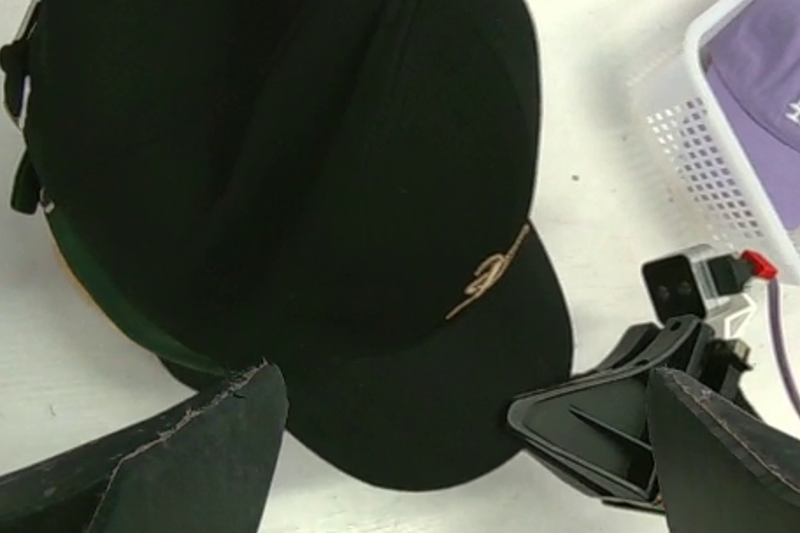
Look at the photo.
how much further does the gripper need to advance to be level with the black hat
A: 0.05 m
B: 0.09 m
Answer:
B
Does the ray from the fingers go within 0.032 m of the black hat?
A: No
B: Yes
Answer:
A
